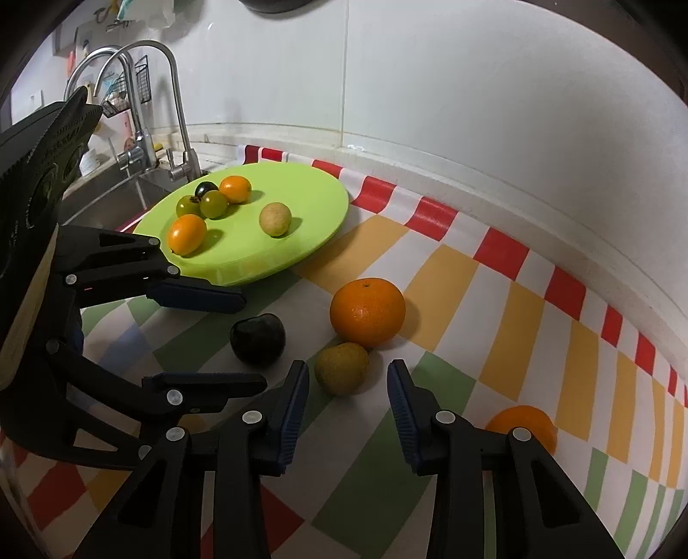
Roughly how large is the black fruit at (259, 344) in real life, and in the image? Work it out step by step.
True size ≈ 2.7 cm
Edge pixels: (251, 317), (266, 366)
Size in the image = √((266 - 251)² + (366 - 317)²) = 51 px
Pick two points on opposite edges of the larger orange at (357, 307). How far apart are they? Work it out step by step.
True size ≈ 4.0 cm
Edge pixels: (332, 299), (403, 322)
Size in the image = √((403 - 332)² + (322 - 299)²) = 75 px
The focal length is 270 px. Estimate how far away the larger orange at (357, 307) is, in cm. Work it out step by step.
Depth = focal length · true size / size in the image = 270 · 4.0 / 75 = 14.4 cm
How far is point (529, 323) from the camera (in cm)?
16.6
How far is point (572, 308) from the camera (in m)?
0.173
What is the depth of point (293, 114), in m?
0.276
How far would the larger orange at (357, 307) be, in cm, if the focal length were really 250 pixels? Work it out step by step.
Depth = focal length · true size / size in the image = 250 · 4.0 / 75 = 13.3 cm
